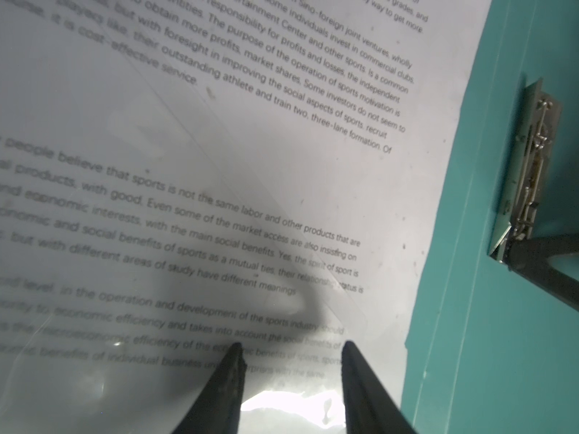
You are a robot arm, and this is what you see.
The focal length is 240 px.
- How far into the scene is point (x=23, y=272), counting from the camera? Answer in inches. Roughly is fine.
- 3 inches.
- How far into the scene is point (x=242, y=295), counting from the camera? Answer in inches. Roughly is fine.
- 4 inches.
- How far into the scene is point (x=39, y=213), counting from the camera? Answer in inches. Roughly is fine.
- 3 inches.
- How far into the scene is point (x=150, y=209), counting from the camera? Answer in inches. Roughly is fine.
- 3 inches.
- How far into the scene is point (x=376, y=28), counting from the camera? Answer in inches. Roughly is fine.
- 4 inches.
